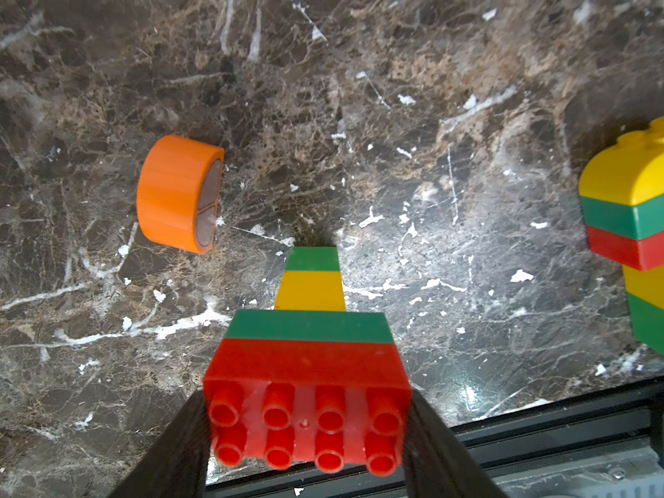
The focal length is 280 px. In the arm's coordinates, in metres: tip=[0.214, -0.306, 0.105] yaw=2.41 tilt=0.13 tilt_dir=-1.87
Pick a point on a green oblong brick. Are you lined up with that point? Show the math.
Green oblong brick: pixel (255, 324)
Going straight down, the gripper lands at: (303, 407)
Offset right in the picture ≈ -0.020 m
Offset up in the picture ≈ 0.017 m
Picture right, in the arm's axes = (cos(yaw), sin(yaw)) = (cos(2.41), sin(2.41)) = (-0.744, 0.668)
Picture up, in the arm's axes = (-sin(yaw), cos(yaw)) = (-0.668, -0.744)
Move = offset right * picture right + offset up * picture up = -0.020 * (-0.744, 0.668) + 0.017 * (-0.668, -0.744) = (0.004, -0.026) m
Goal = tip + move = (0.214, -0.306) + (0.004, -0.026) = (0.218, -0.332) m
Distance to move = sqrt(0.004^2 + (-0.026)^2) = 0.026 m
Lined up (within 0.02 m)? 0.026 >= 0.02, so no
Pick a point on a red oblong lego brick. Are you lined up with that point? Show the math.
Red oblong lego brick: pixel (609, 246)
Going straight down, the gripper lands at: (303, 407)
Offset right in the picture ≈ 0.176 m
Offset up in the picture ≈ 0.026 m
Picture right, in the arm's axes = (cos(yaw), sin(yaw)) = (cos(2.41), sin(2.41)) = (-0.744, 0.668)
Picture up, in the arm's axes = (-sin(yaw), cos(yaw)) = (-0.668, -0.744)
Move = offset right * picture right + offset up * picture up = 0.176 * (-0.744, 0.668) + 0.026 * (-0.668, -0.744) = (-0.148, 0.098) m
Goal = tip + move = (0.214, -0.306) + (-0.148, 0.098) = (0.066, -0.208) m
Distance to move = sqrt((-0.148)^2 + 0.098^2) = 0.178 m
Lined up (within 0.02 m)? 0.178 >= 0.02, so no
